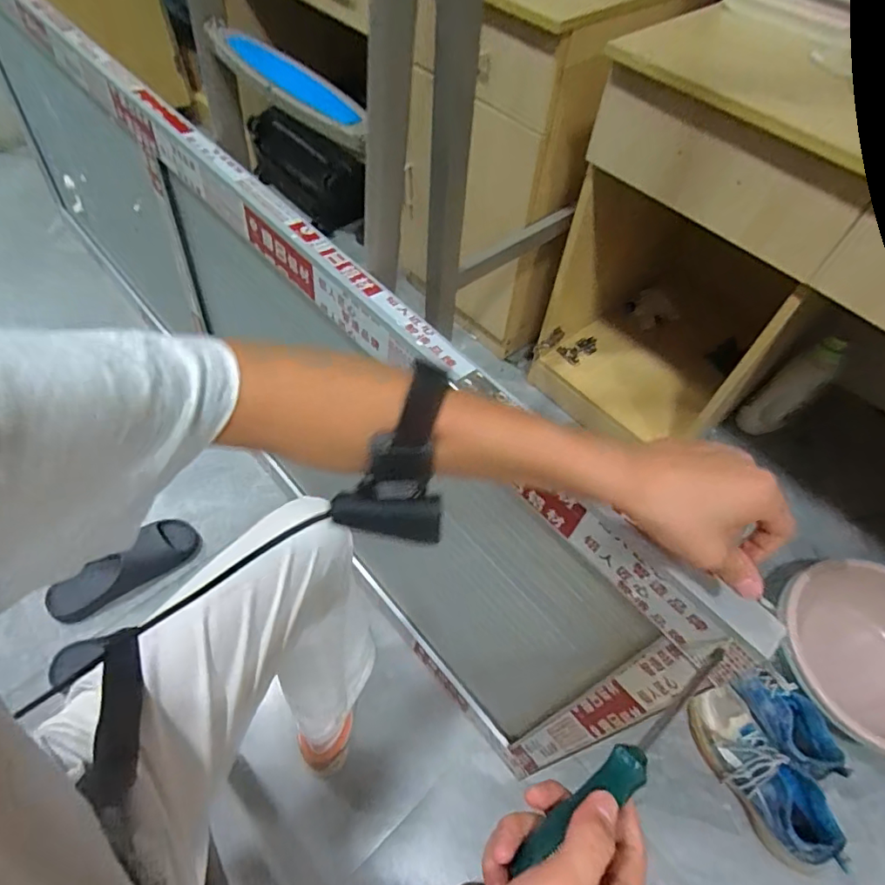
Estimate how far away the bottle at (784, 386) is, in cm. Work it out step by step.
Edges: (744, 433), (844, 341)
True size parallel to the image plane: about 31.6 cm
Apparent size = sqrt((844 - 744)^2 + (433 - 341)^2) = 136 px
Focal length: about 530 px
Depth = focal length * true size / apparent size = 530 * 31.6 / 136 = 123.1 cm
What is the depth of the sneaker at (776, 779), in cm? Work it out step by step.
Edges: (705, 690), (827, 864)
True size parallel to the image plane: about 34.3 cm
Apparent size = sqrt((827 - 705)^2 + (864 - 690)^2) = 213 px
Depth = focal length * true size / apparent size = 530 * 34.3 / 213 = 85.3 cm
